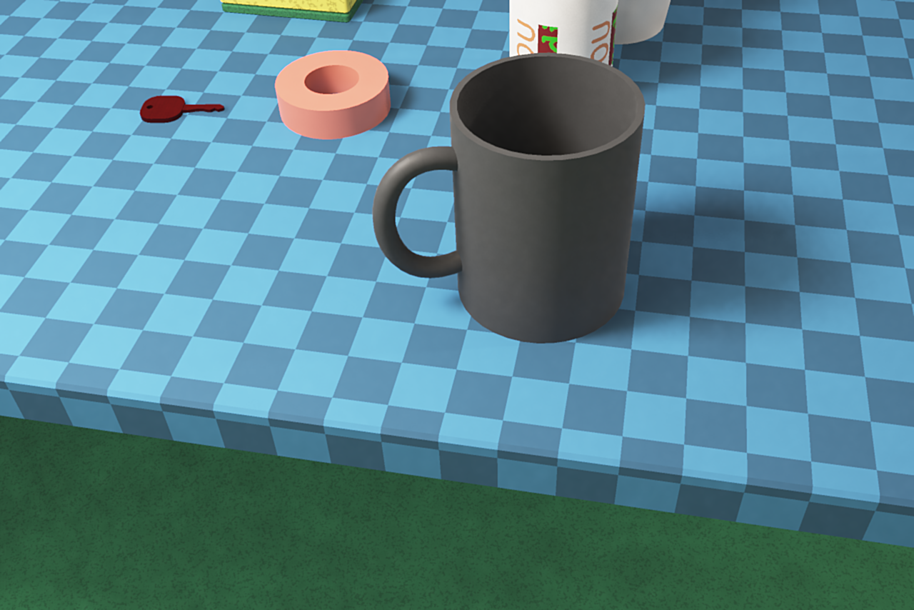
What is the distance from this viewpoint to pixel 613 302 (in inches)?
17.49

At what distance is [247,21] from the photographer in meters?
0.664

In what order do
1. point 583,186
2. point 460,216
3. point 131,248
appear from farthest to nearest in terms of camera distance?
point 131,248 → point 460,216 → point 583,186

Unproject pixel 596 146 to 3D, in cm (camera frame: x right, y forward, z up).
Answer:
(6.3, 44.6, 7.2)

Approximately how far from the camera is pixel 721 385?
0.420 metres

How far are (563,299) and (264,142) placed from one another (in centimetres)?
22.7

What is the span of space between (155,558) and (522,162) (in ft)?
2.811

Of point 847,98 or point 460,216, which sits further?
point 847,98

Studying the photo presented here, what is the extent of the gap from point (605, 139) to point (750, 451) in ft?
0.487

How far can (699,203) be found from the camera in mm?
508

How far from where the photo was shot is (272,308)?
463 mm

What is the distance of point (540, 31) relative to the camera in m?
0.541

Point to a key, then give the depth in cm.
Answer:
[171, 108], 58.4 cm

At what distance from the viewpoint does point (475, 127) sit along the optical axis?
1.422ft

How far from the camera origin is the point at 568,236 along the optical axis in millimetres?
398

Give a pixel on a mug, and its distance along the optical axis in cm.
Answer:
[528,207], 38.8 cm

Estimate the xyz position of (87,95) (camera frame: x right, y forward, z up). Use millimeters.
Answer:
(-227, 604, 129)

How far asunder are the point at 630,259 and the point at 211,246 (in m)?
0.209

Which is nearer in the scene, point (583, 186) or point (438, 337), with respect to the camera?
point (583, 186)
